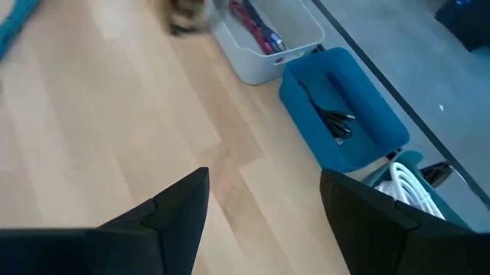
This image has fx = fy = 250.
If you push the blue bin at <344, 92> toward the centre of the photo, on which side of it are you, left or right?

Right.

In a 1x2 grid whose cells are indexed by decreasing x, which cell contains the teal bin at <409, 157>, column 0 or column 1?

Column 0.

